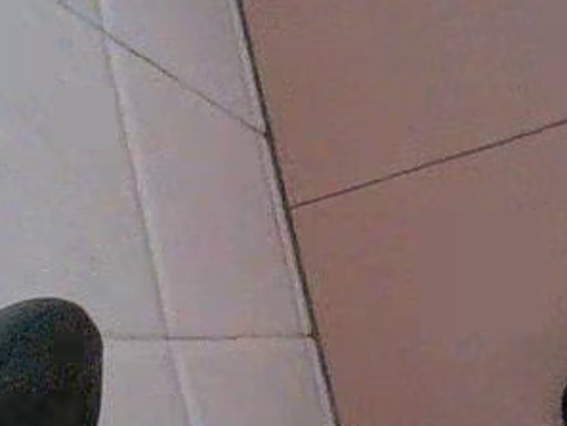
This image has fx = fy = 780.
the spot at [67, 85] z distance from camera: 47 cm.
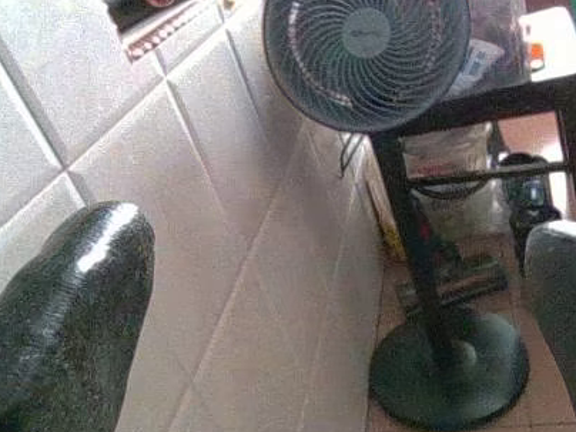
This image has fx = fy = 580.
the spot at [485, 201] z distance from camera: 125 cm.
